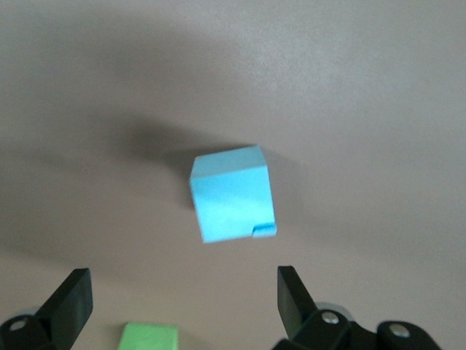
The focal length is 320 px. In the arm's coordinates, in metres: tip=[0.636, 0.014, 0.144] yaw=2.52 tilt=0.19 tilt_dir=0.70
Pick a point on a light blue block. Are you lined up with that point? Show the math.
Light blue block: at (230, 187)
Going straight down, the gripper lands at: (197, 193)
Gap right in the picture ~ 0.027 m
Gap up in the picture ~ 0.006 m
Picture right, in the arm's axes = (cos(yaw), sin(yaw)) = (cos(2.52), sin(2.52)) = (-0.813, 0.582)
Picture up, in the arm's axes = (-sin(yaw), cos(yaw)) = (-0.582, -0.813)
Move = gap right * picture right + gap up * picture up = 0.027 * (-0.813, 0.582) + 0.006 * (-0.582, -0.813) = (-0.025, 0.011) m
New position = tip + move = (0.636, 0.014) + (-0.025, 0.011) = (0.611, 0.025) m
Length of the move = sqrt((-0.025)**2 + 0.011**2) = 0.027 m
Lined up (within 0.02 m)? 0.027 >= 0.02, so no
